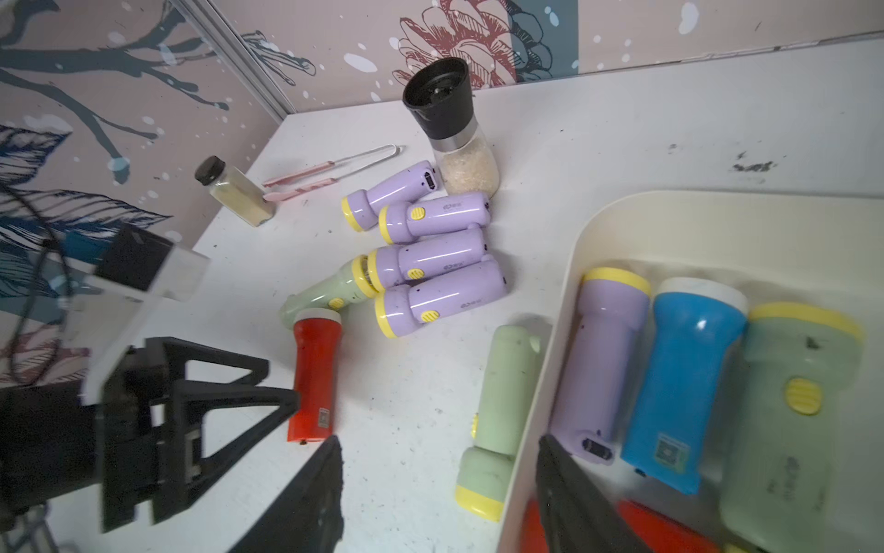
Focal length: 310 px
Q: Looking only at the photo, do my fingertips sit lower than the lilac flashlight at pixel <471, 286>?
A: Yes.
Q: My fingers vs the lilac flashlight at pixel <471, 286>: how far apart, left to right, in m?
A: 0.026 m right.
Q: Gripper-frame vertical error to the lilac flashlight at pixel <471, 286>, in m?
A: It's 0.045 m down in the gripper's frame.
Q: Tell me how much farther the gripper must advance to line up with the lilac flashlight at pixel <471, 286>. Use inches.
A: 7.1 in from the fingertips.
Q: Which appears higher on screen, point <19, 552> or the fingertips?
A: The fingertips are higher in the photo.
